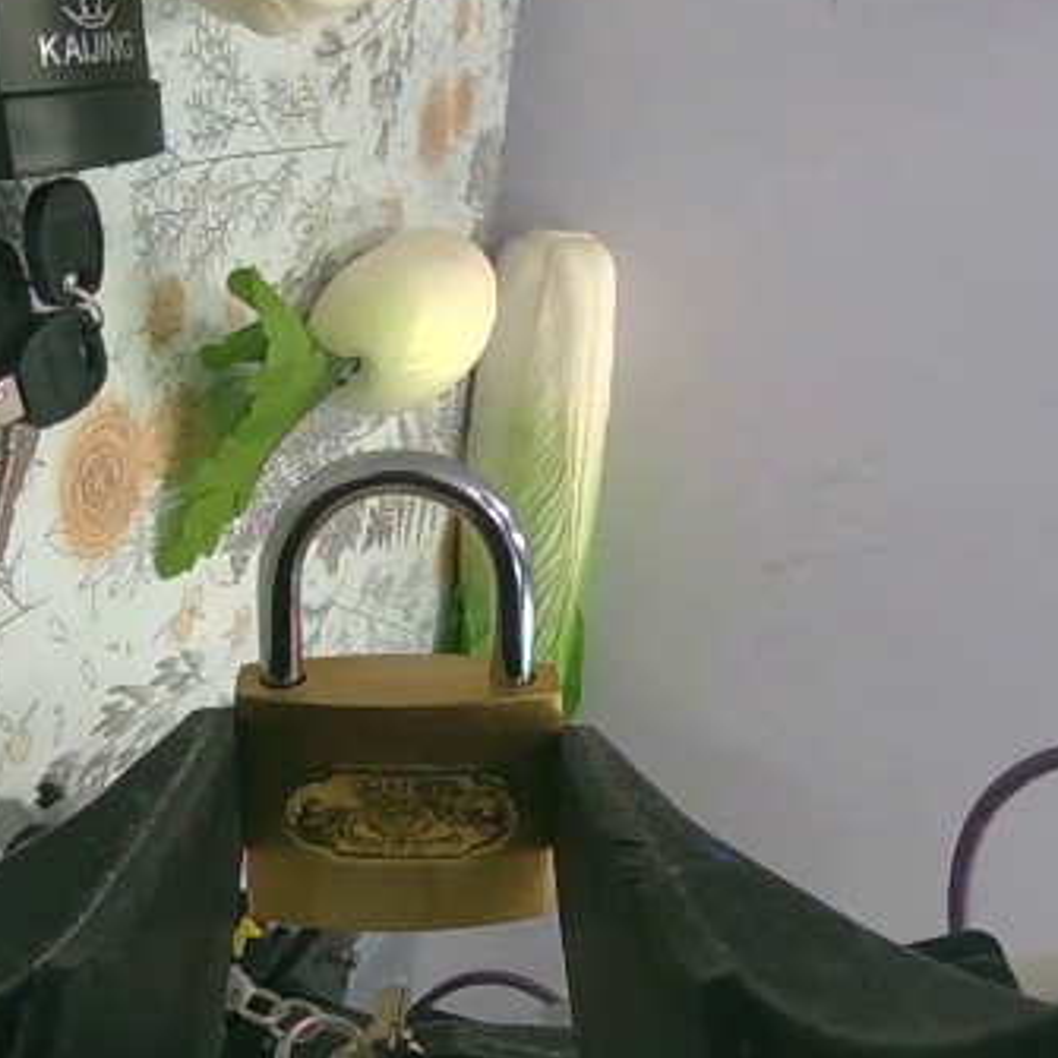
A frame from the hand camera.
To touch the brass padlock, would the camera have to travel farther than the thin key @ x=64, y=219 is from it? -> no
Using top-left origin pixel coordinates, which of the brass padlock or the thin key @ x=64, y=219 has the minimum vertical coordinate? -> the thin key
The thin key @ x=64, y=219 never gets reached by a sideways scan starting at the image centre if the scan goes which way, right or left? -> right
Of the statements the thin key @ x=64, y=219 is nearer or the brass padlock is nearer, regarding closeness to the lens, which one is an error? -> the thin key is nearer
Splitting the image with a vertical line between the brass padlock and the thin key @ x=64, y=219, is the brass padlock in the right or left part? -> right
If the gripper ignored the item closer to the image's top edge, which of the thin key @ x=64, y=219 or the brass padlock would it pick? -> the brass padlock
